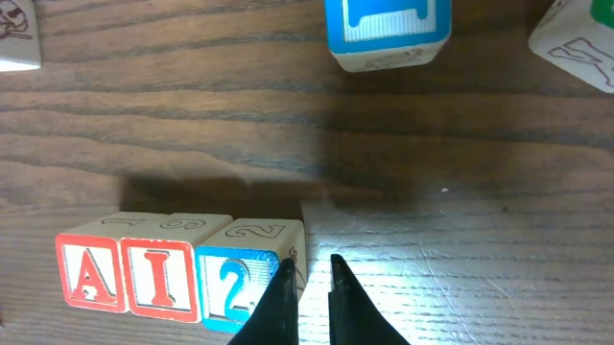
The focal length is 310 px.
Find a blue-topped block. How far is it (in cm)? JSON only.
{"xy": [389, 34], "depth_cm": 7.7}
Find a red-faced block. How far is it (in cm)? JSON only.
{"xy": [88, 243], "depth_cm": 11.2}
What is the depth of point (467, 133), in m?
0.10
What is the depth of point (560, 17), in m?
0.08
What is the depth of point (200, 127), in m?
0.13
